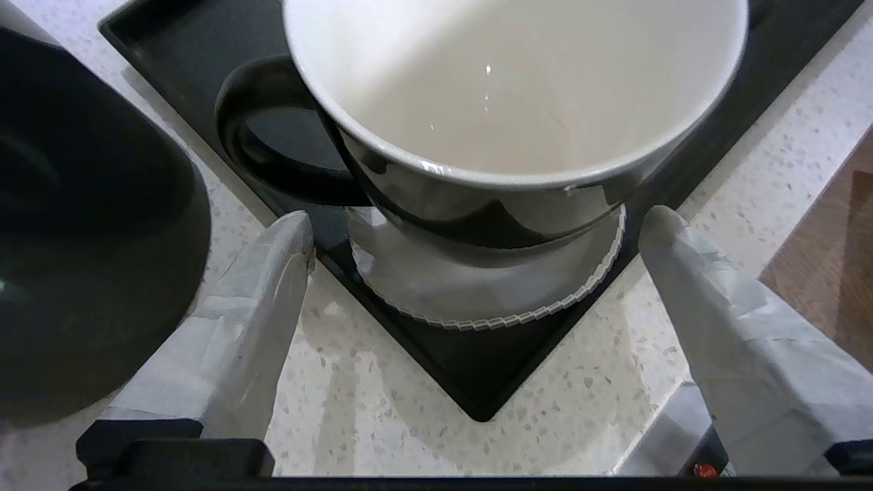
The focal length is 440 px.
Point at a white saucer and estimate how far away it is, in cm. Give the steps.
Position in the image: (459, 295)
Opposite edges: (358, 269), (609, 267)
Size in pixels = sqrt((609 - 358)**2 + (269 - 267)**2) = 251 px
Physical size ~ 9.2 cm
Distance = focal length * physical size / size in pixels = 440 * 9.2 / 251 = 16.1 cm
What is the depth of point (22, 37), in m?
0.12
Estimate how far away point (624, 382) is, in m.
0.16
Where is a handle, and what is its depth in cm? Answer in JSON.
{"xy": [262, 86], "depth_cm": 10.4}
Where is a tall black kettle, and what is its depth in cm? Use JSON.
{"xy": [104, 203], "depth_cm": 13.4}
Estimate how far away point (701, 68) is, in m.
0.08
